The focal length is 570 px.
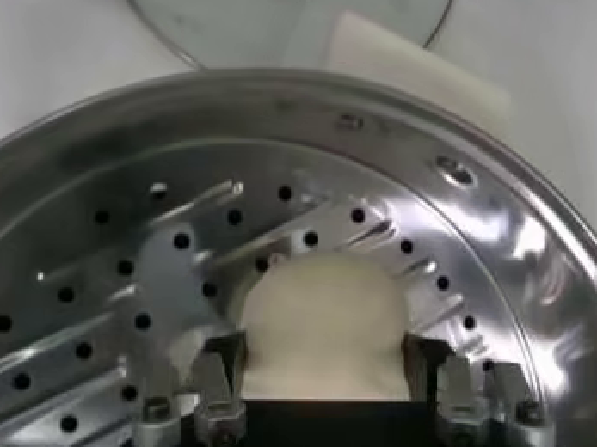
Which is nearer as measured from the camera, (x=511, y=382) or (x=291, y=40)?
(x=511, y=382)

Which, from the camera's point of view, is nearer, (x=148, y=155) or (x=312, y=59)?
(x=148, y=155)

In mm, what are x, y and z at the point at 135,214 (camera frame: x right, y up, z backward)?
(-72, 4, -251)

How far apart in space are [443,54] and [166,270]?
0.978ft

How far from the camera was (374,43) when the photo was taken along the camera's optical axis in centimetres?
21.8

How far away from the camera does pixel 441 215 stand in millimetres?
254

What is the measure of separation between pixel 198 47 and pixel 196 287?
20.4 cm

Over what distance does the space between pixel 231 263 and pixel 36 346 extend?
0.090 meters

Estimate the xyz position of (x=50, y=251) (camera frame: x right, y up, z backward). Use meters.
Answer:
(-0.107, -0.012, -0.245)

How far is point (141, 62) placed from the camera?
0.386 metres

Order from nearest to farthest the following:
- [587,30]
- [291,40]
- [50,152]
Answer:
1. [50,152]
2. [291,40]
3. [587,30]

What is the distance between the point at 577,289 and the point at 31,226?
232 mm

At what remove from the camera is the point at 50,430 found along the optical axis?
243 millimetres

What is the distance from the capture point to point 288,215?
0.844 ft

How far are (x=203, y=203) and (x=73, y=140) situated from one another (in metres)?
0.060

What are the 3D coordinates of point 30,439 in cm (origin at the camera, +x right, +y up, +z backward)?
(-11.4, -9.2, -24.1)

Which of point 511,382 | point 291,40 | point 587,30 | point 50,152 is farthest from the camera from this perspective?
point 587,30

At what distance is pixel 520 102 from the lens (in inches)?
18.05

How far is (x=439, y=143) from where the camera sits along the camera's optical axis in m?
0.239

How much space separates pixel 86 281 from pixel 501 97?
0.194 metres

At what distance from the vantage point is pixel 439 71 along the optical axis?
229mm

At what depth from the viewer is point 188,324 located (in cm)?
25.4

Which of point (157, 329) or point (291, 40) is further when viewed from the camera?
point (291, 40)
